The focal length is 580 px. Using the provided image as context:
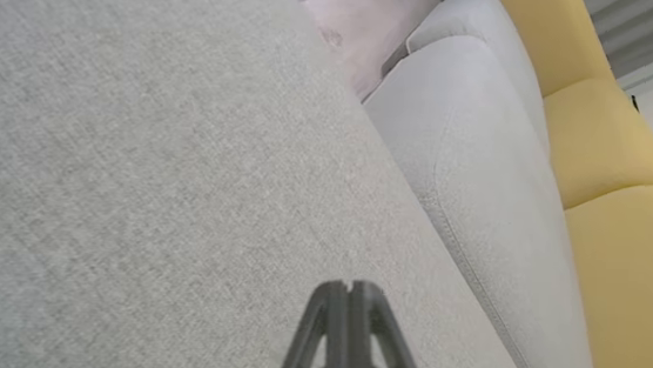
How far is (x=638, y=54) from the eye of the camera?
3.34 m

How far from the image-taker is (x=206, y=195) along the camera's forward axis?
204 millimetres

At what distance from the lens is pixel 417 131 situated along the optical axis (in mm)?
789

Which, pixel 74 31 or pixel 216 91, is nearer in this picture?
pixel 74 31

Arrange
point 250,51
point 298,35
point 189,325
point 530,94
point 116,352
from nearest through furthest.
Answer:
point 116,352, point 189,325, point 250,51, point 298,35, point 530,94

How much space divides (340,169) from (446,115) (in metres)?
0.57

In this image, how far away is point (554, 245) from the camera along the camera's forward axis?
0.98 meters

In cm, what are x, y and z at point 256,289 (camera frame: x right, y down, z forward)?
(-2.5, 3.8, 20.5)

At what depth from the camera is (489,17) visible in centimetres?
197.5

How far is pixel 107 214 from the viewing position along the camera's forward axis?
0.545ft

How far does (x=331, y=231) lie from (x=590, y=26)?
2.74 m

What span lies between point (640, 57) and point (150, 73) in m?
3.71

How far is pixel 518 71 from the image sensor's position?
187.8 centimetres

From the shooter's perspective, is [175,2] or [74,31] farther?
[175,2]

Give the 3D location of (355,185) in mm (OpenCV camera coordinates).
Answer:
(16, 1, 316)

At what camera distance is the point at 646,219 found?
4.581 feet

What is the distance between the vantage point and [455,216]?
635 mm

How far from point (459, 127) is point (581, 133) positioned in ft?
4.72

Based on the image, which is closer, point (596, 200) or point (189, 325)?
point (189, 325)

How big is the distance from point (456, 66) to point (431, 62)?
109 millimetres

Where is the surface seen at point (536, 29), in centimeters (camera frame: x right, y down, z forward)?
(92.9, -67.8, 259.8)

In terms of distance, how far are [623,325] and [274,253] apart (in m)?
1.08

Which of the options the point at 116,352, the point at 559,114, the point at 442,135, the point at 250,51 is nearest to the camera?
the point at 116,352
